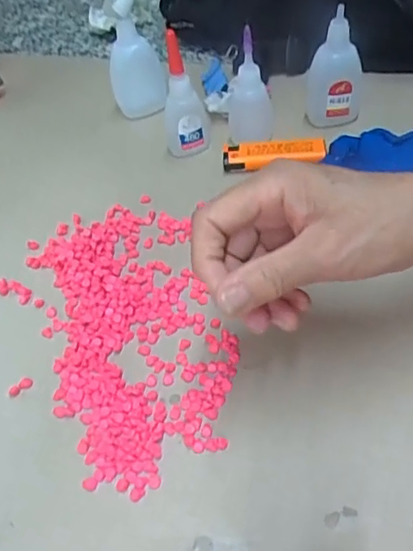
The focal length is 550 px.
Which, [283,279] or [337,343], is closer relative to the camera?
[283,279]

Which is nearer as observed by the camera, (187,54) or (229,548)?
(229,548)

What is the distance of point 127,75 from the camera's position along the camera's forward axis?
1.596ft

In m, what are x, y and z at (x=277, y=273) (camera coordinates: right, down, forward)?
(0.033, -0.001, 0.251)

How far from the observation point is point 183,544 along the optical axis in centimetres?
26.5

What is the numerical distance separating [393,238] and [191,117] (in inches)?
9.42

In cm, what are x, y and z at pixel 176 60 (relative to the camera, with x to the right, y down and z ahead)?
(-2.2, -15.7, 41.5)

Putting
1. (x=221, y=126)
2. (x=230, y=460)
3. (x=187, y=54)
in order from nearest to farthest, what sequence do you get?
(x=230, y=460) < (x=221, y=126) < (x=187, y=54)

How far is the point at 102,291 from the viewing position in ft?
1.199

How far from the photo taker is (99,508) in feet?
0.924

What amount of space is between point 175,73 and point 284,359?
0.232 meters

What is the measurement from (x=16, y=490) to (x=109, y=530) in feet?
0.190

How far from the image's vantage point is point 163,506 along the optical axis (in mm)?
278

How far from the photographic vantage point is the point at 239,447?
294mm

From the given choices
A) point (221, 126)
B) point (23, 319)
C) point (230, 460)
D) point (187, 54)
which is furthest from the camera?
point (187, 54)

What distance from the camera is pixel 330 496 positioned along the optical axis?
272mm

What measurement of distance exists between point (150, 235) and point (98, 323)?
8.6 centimetres

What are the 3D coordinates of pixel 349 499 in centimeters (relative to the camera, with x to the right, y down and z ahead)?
(7.2, 11.4, 27.0)

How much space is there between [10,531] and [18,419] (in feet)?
0.212

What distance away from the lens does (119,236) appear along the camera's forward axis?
408 millimetres

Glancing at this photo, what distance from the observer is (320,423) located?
0.976ft

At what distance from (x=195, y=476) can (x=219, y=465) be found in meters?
0.014

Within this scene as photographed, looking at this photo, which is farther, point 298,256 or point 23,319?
point 23,319
